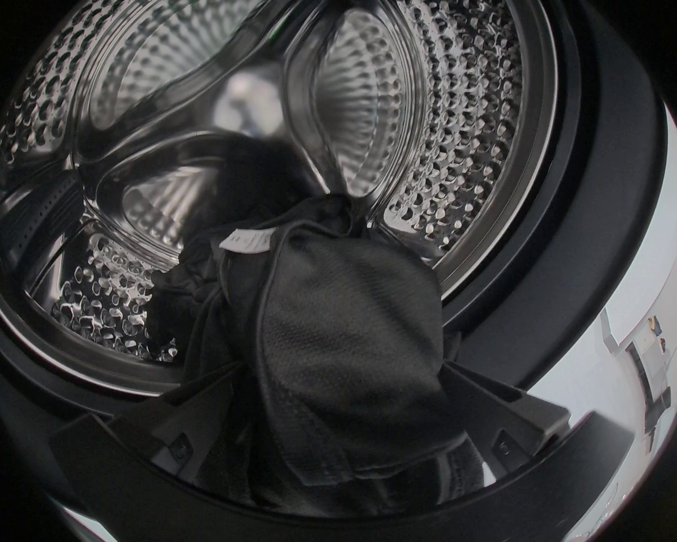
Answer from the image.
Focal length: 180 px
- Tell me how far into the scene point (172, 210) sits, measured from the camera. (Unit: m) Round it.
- 0.19 m
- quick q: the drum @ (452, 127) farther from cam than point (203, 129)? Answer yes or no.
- Yes
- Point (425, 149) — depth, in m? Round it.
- 0.22 m
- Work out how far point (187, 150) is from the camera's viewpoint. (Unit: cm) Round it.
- 15 cm
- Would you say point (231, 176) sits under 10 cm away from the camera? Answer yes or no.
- No
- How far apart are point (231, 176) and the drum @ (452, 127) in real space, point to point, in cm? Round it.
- 29 cm
